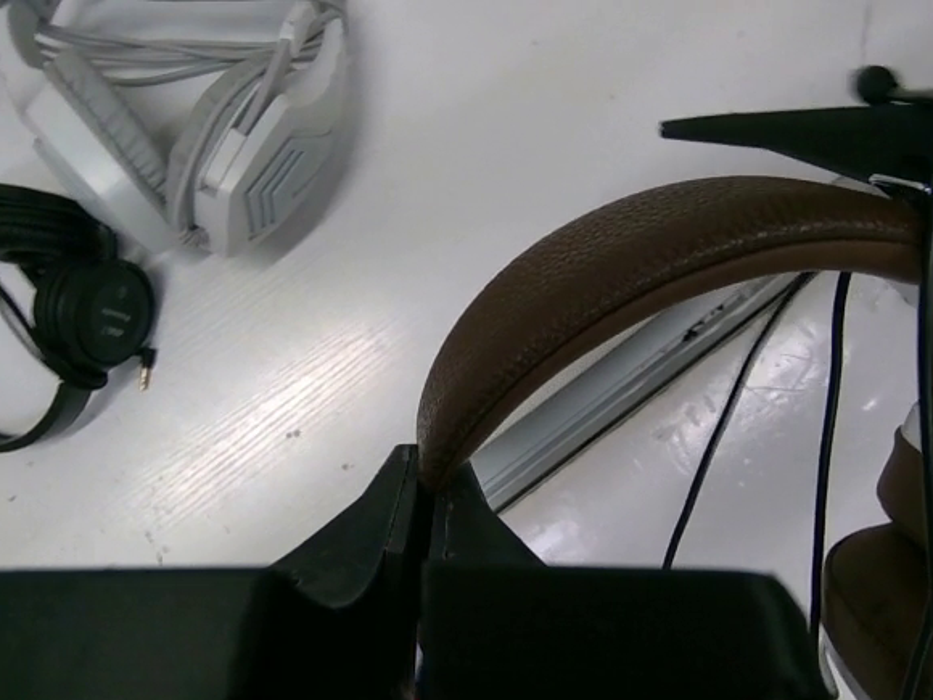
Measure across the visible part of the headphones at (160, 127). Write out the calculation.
Actual size: about 15.7 cm
Edge pixels: (29, 127), (335, 127)
Apparent size = 335 - 29 = 306 px
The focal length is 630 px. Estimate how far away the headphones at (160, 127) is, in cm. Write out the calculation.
Depth = focal length * actual size / apparent size = 630 * 15.7 / 306 = 32.3 cm
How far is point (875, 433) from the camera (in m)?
0.434
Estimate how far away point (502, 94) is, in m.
0.419
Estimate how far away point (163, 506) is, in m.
0.417
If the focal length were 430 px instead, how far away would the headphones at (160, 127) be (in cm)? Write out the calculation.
Depth = focal length * actual size / apparent size = 430 * 15.7 / 306 = 22.1 cm
